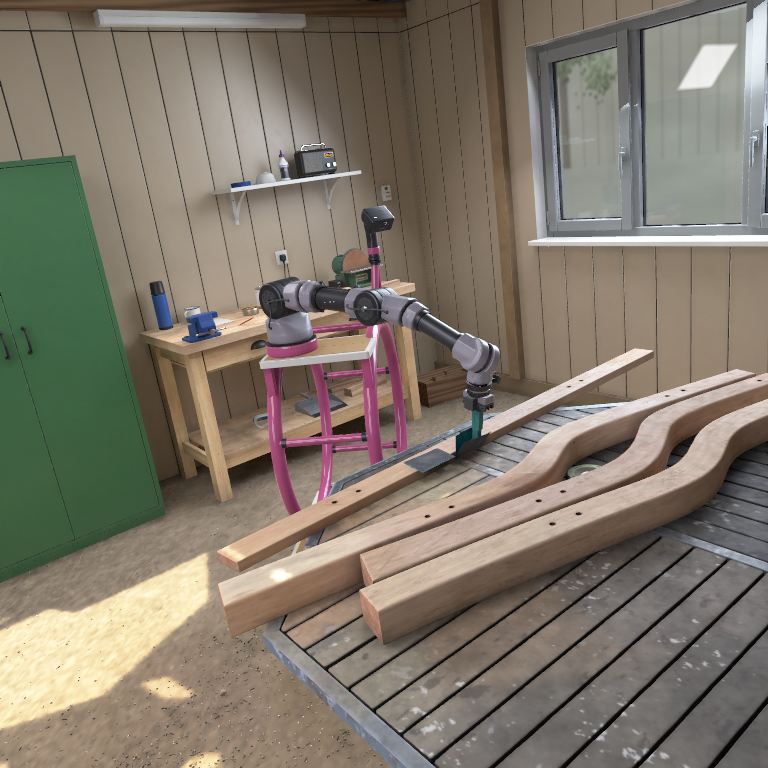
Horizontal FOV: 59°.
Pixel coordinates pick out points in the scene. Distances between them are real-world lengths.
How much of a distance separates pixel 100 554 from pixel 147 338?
1.143 m

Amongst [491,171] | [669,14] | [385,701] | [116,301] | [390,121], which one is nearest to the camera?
[385,701]

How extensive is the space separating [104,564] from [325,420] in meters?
1.230

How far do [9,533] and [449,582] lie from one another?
8.618 ft

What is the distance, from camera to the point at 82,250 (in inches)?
122.87

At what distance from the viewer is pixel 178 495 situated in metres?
3.794

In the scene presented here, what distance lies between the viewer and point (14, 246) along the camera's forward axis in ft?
9.676

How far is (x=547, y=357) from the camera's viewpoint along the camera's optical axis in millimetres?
4360

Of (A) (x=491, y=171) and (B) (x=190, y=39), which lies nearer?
(B) (x=190, y=39)

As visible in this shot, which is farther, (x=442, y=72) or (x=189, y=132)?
(x=442, y=72)

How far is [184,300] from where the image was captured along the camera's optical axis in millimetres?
3926

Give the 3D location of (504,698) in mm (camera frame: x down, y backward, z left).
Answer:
(490, -1065, -188)

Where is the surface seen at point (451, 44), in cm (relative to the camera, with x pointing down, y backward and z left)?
(-210.2, -423.8, -41.8)

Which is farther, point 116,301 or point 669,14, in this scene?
point 116,301

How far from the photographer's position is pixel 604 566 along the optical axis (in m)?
1.358

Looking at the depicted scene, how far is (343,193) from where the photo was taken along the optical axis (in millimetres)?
4477

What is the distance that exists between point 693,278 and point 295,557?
111.82 inches

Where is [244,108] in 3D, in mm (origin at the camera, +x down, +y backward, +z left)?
(-1597, -3968, 809)

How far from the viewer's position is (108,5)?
3355 millimetres

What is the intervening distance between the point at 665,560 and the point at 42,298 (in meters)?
2.781

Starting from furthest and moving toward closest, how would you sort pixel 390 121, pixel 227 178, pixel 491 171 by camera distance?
1. pixel 390 121
2. pixel 491 171
3. pixel 227 178

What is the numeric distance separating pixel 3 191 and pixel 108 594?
1765 mm

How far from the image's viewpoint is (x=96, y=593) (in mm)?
2944
